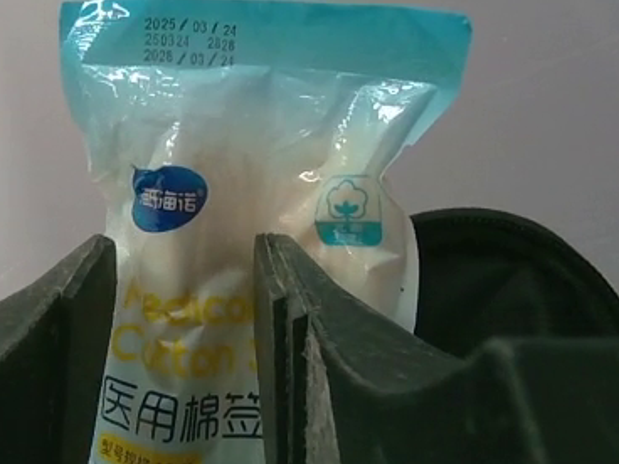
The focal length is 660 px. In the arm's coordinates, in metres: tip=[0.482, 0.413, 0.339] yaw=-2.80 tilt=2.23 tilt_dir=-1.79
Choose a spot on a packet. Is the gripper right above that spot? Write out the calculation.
Packet: at (236, 118)
Spot straight below the gripper: (184, 245)
Error right in the image ≈ 0.026 m
Error up in the image ≈ 0.002 m
Image right, in the arm's axes = (cos(yaw), sin(yaw)) = (cos(-2.80), sin(-2.80)) = (-0.942, -0.335)
Image up, in the arm's axes = (-sin(yaw), cos(yaw)) = (0.335, -0.942)
Move = error right × image right + error up × image up = 0.026 × (-0.942, -0.335) + 0.002 × (0.335, -0.942) = (-0.024, -0.011) m
Goal = tip + move = (0.482, 0.413) + (-0.024, -0.011) = (0.458, 0.402) m
Distance to move = √((-0.024)² + (-0.011)²) = 0.026 m
Lined up (within 0.02 m)? 0.026 ≥ 0.02, so no
